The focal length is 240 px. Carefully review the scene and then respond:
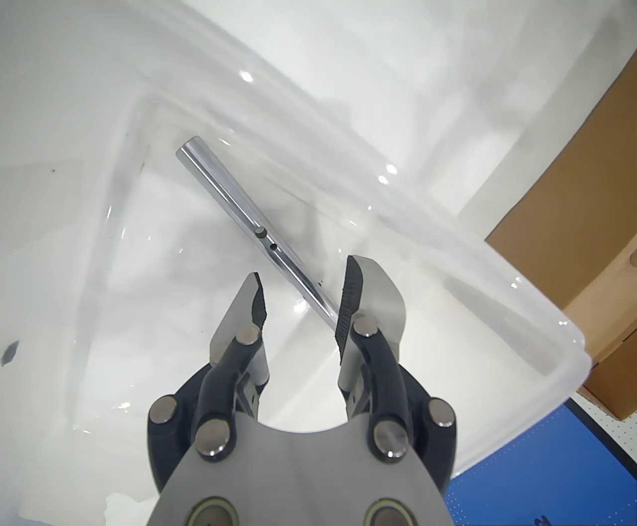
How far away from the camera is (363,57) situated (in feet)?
0.373

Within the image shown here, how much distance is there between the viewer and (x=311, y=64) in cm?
11.2

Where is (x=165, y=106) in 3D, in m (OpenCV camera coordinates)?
(-0.067, -0.076, 0.110)

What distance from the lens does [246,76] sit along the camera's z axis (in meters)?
0.111

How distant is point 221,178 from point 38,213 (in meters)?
0.098

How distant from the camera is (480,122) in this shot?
13.7 cm

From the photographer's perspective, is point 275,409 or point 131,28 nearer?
point 131,28

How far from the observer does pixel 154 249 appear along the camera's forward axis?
141 millimetres

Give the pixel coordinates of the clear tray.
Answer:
[428,209]

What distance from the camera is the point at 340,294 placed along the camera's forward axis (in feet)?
0.585

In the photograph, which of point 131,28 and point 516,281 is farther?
point 516,281

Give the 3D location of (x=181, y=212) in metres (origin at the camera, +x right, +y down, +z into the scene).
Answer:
(-0.071, -0.030, 0.134)

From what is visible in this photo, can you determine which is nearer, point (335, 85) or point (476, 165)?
point (335, 85)

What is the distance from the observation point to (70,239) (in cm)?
12.9

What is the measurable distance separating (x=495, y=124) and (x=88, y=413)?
0.370 m

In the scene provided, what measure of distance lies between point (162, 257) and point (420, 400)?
14.9 centimetres

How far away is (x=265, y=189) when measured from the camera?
136mm

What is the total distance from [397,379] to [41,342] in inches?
8.84
